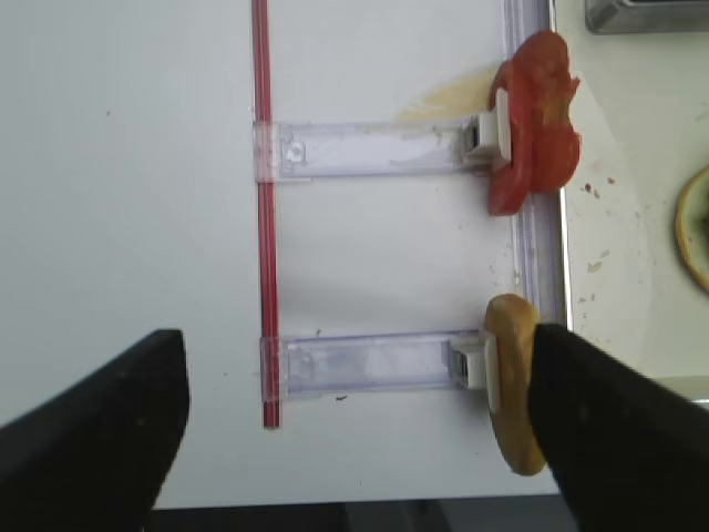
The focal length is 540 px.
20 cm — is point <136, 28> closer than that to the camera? No
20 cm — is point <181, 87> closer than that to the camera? No
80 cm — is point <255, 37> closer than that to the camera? Yes
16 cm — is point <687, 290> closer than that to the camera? No
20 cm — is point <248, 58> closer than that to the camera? No
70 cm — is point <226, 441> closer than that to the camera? Yes
